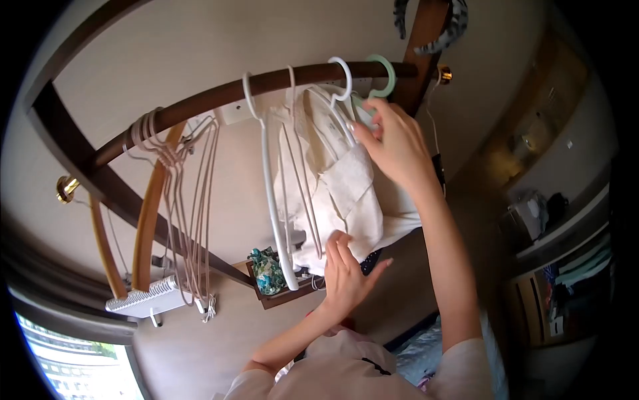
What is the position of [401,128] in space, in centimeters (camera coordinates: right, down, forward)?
(10.1, -8.5, 20.4)

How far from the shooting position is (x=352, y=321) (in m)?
1.275

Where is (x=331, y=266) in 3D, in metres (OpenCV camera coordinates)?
(0.034, 0.105, 0.340)

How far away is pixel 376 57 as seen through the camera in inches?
9.93

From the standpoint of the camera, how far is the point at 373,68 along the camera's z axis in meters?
0.250

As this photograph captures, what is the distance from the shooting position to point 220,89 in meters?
0.195

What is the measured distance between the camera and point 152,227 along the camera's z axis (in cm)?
21.7

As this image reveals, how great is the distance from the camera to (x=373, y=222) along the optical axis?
32.2 cm

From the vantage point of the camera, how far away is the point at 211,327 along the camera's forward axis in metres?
1.189

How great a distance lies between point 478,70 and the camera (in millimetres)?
1472

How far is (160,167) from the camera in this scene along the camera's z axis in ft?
0.819
